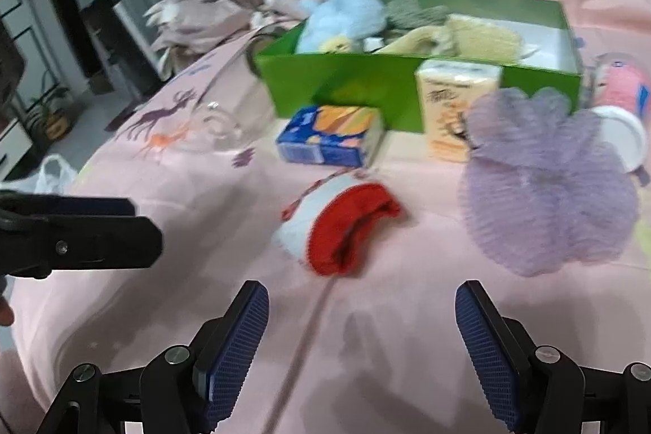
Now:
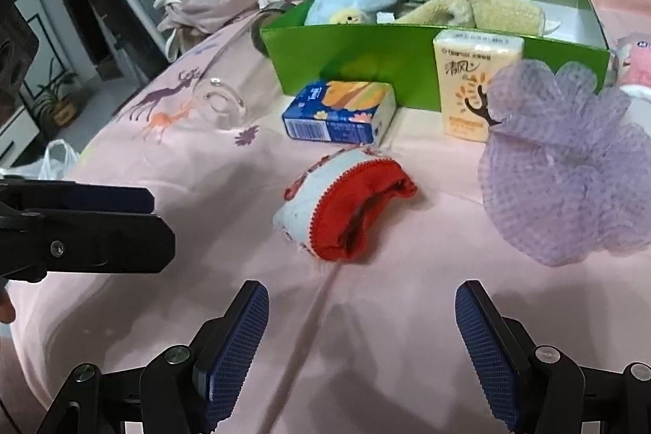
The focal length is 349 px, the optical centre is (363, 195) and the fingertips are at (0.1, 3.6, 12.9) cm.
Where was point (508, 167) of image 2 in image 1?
[485, 187]
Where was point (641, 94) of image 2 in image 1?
[614, 114]
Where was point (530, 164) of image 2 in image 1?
[505, 185]
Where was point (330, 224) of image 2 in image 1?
[324, 241]
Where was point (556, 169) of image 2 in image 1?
[528, 189]
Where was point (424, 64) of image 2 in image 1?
[409, 89]
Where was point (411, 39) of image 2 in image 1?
[397, 67]
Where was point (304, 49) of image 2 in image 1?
[296, 75]
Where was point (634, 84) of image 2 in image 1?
[607, 105]
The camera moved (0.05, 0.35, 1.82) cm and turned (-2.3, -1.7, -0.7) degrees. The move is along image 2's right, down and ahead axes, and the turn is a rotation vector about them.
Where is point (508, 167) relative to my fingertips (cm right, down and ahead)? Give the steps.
Match in image 1: (485, 187)
Lens distortion: too large to triangulate
Estimated depth ≈ 16.8 cm
Right of the camera ≈ 7.5 cm
Down from the camera ≈ -1.5 cm
Offset = (right, down, depth) - fingertips = (7.5, -1.5, 16.8) - (0.1, 3.6, 12.9) = (7.4, -5.1, 3.9) cm
Between the fingers? no
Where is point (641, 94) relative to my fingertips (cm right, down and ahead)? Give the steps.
Match in image 1: (614, 114)
Lens distortion: too large to triangulate
Estimated depth ≈ 16.1 cm
Right of the camera ≈ 17.6 cm
Down from the camera ≈ -6.4 cm
Offset = (right, down, depth) - fingertips = (17.6, -6.4, 16.1) - (0.1, 3.6, 12.9) = (17.5, -10.0, 3.2) cm
Between the fingers? no
